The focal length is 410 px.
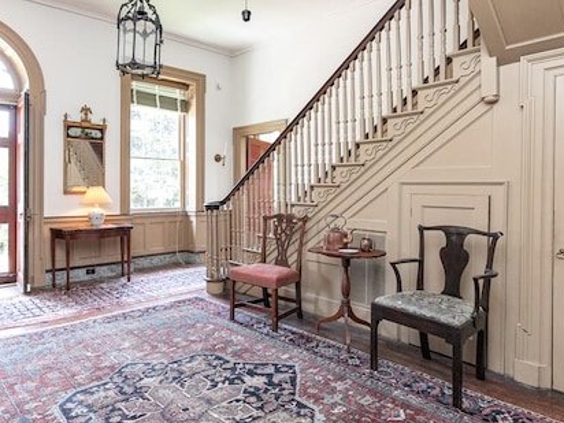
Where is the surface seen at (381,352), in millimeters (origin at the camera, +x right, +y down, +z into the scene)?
(771, 1114, 3384)

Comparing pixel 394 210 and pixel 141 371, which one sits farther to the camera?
pixel 394 210

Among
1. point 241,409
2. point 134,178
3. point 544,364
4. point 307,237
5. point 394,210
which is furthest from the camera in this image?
point 134,178

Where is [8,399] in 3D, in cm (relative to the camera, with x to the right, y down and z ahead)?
(-171, 117, 244)

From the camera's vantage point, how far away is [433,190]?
3.34 meters

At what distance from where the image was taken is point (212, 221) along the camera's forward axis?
4912mm

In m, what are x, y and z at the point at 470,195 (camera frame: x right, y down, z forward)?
(1.38, -0.13, 3.17)

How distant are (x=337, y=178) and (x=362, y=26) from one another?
111 inches

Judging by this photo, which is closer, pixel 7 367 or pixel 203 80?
pixel 7 367

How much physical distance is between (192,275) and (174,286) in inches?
26.7

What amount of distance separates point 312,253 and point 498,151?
76.3 inches

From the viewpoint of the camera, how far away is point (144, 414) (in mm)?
2349

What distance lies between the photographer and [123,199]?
600 centimetres

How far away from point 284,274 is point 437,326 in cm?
148

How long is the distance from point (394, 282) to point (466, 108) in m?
1.51

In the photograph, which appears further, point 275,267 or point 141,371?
point 275,267

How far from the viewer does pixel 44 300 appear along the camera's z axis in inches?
182

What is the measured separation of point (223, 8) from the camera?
5.54 meters

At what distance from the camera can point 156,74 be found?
325 centimetres

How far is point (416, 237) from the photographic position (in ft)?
11.4

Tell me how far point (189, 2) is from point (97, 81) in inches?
68.6

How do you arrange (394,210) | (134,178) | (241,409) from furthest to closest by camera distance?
(134,178) > (394,210) > (241,409)

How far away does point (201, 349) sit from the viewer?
3.30m
